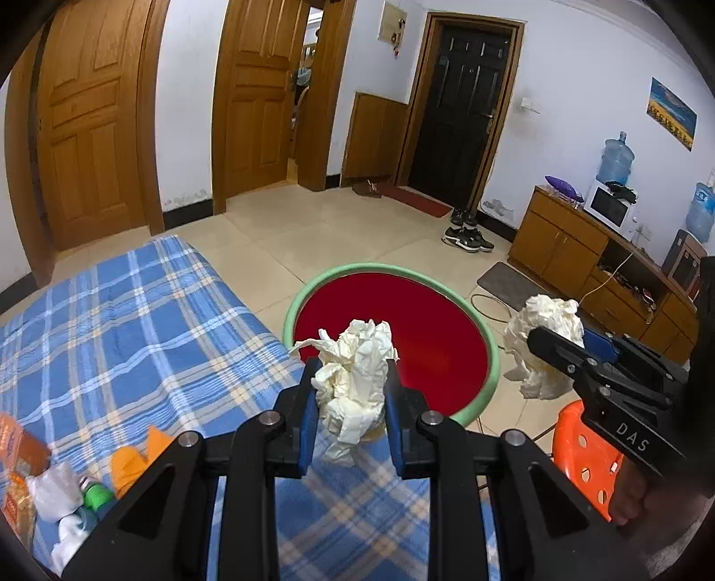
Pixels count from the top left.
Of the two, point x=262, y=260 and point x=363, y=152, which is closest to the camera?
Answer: point x=262, y=260
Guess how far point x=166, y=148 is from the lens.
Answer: 1.102 metres
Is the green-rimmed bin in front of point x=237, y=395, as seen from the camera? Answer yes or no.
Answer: no
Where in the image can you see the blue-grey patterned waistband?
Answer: can't see any blue-grey patterned waistband
